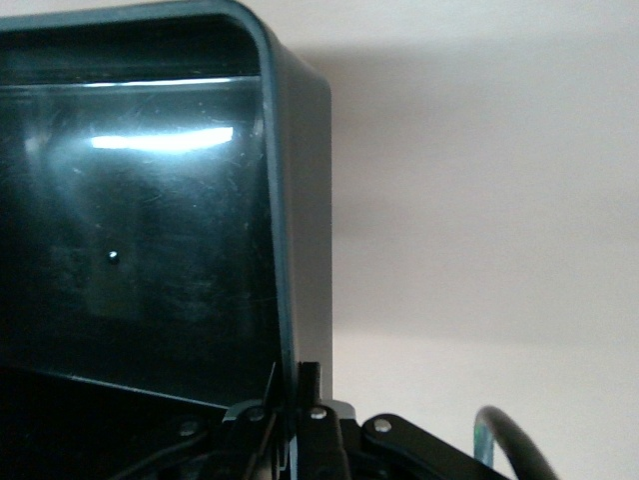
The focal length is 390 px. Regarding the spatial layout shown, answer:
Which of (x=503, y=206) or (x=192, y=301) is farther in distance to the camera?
(x=503, y=206)

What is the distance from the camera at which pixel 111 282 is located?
0.26 metres

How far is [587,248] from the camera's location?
1.048ft

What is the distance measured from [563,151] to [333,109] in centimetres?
17.5

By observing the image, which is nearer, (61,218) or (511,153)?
(61,218)

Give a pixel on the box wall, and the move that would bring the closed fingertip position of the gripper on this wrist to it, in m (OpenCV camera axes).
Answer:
(301, 200), offset (0.004, -0.073, -0.036)

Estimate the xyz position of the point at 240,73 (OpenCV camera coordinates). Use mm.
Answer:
(-43, -87, 200)

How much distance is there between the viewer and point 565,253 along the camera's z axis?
0.32 metres

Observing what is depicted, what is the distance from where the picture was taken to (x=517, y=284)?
0.34 metres

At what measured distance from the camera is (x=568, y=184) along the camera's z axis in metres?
0.30

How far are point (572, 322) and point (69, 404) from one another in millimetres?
420

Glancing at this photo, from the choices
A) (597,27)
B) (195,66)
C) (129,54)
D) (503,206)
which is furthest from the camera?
(503,206)

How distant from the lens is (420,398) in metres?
0.43

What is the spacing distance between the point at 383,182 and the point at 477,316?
162 millimetres

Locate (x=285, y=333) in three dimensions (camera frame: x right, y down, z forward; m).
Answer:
(-0.012, 0.030, 0.127)

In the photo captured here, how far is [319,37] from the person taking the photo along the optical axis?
0.892ft

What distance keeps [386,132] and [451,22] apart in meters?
0.08

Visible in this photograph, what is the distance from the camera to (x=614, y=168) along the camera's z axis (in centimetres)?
28.7
